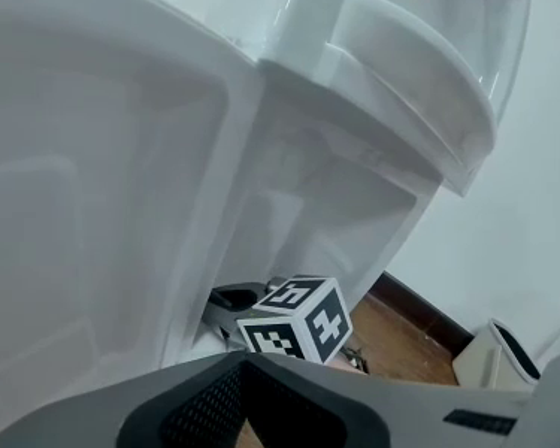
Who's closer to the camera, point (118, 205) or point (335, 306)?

point (118, 205)

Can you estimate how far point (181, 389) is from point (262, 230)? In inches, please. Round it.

approximately 14 in

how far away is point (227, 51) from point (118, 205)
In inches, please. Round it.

approximately 3 in

